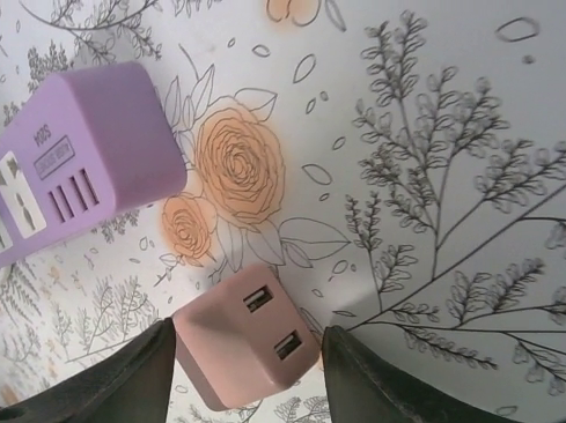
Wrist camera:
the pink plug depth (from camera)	14.4 cm.
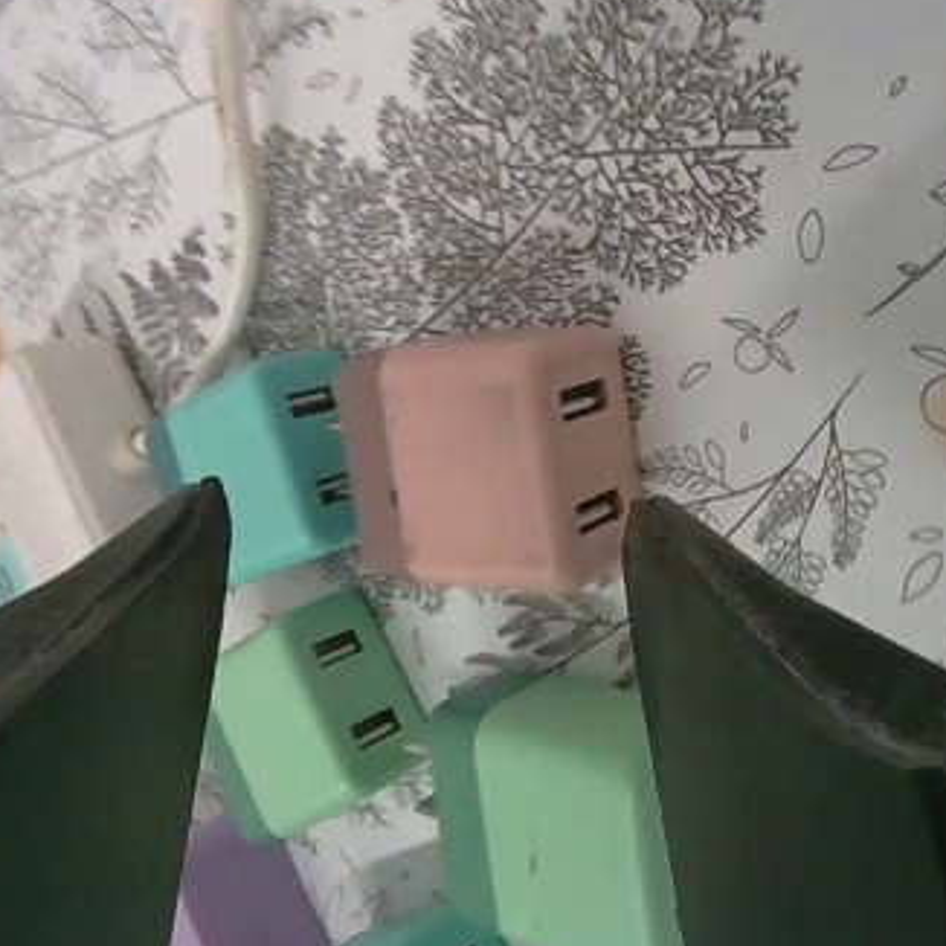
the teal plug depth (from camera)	22.4 cm.
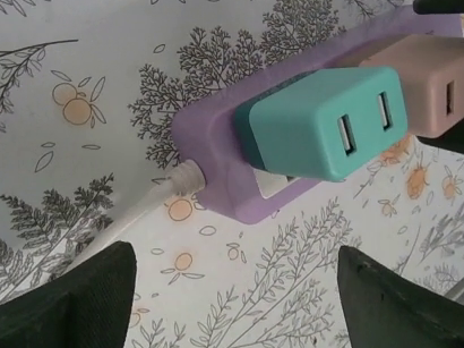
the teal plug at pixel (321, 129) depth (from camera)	12.8 cm.
